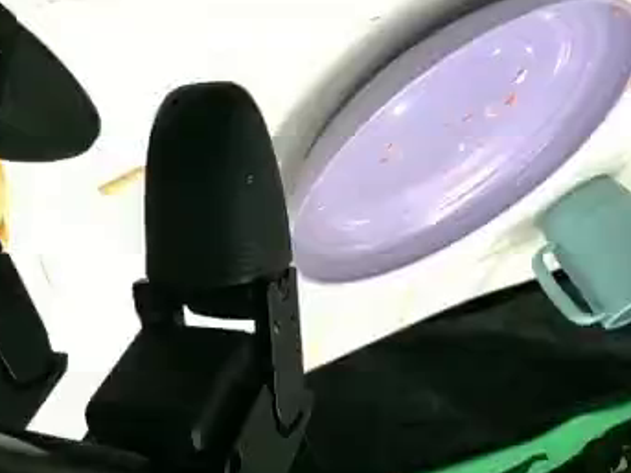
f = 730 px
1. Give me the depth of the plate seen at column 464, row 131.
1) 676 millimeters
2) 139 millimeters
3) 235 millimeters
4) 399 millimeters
4
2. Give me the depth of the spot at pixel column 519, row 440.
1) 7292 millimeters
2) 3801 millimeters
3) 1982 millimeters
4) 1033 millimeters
4
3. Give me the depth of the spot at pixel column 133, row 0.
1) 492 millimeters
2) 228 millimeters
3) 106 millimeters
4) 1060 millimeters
2
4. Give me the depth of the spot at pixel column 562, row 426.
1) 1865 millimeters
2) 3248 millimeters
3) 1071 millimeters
3
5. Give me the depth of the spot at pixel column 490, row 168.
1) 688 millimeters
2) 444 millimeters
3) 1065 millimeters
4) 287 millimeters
2
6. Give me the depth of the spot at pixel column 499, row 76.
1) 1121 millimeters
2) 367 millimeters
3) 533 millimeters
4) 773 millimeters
2
